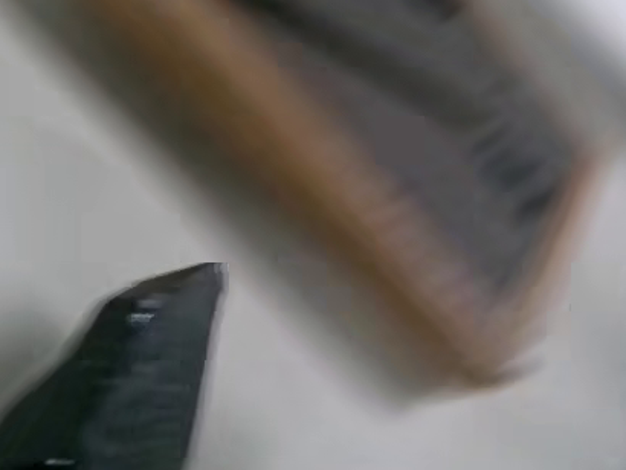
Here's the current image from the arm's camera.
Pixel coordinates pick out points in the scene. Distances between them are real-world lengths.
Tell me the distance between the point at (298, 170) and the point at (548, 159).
around 12.0 centimeters
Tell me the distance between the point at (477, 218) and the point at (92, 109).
around 10.3 centimeters
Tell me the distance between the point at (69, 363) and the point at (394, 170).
around 10.3 centimeters
